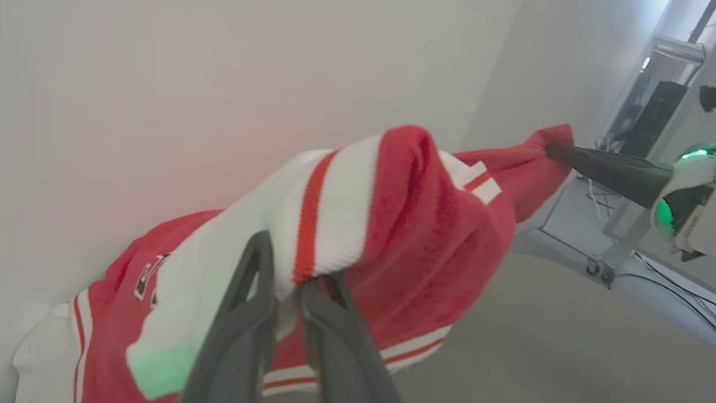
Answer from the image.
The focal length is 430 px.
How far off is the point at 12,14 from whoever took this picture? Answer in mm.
The point at 12,14 appears at a camera distance of 177 millimeters.

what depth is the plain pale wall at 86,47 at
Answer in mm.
The plain pale wall at 86,47 appears at a camera distance of 206 millimeters.

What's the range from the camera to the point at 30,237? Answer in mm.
The point at 30,237 is at a depth of 241 millimeters.

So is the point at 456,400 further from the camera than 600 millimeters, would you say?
no

